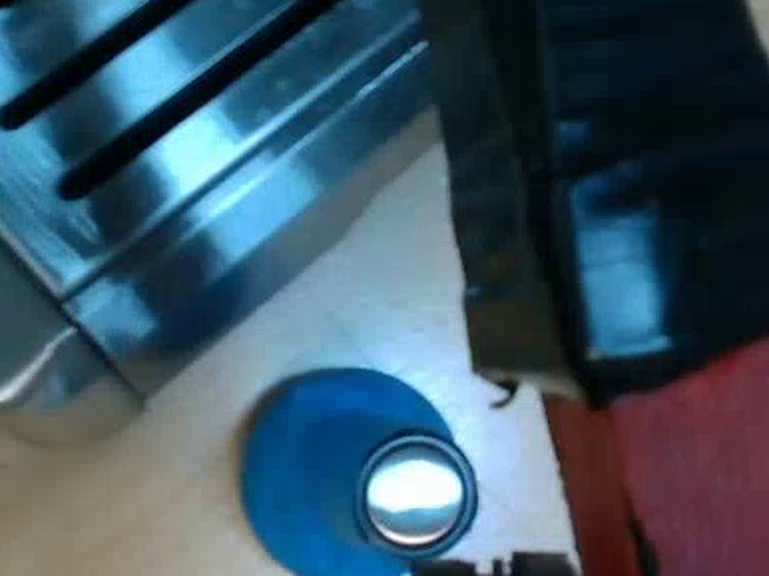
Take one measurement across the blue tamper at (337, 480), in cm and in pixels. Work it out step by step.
Physical size ~ 5.2 cm
Edges: (251, 531), (442, 420)
Apparent size = sqrt((442 - 251)**2 + (531 - 420)**2) = 221 px
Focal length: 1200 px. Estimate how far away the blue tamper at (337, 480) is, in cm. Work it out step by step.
Distance from the camera = focal length * physical size / apparent size = 1200 * 5.2 / 221 = 28.2 cm
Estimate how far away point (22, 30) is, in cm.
21.2
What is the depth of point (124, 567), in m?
0.27
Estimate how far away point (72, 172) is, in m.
0.21
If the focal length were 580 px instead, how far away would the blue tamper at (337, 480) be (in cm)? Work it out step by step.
Distance from the camera = focal length * physical size / apparent size = 580 * 5.2 / 221 = 13.6 cm
